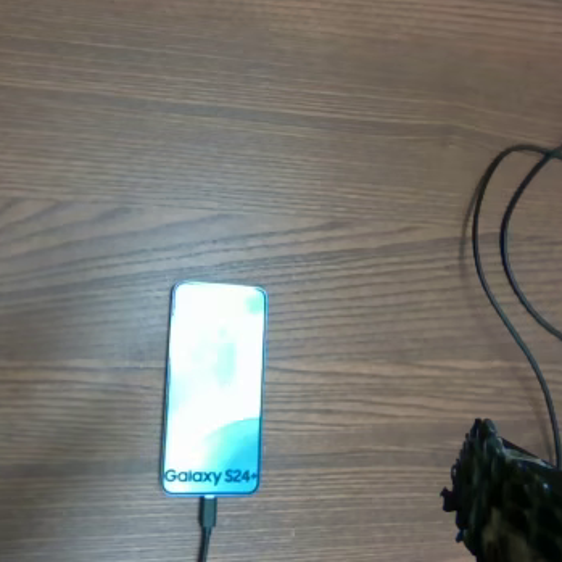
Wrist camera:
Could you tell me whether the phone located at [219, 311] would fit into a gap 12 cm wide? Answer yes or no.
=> yes
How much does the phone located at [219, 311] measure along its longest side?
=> 15.9 cm
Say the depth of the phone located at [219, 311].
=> 41.0 cm
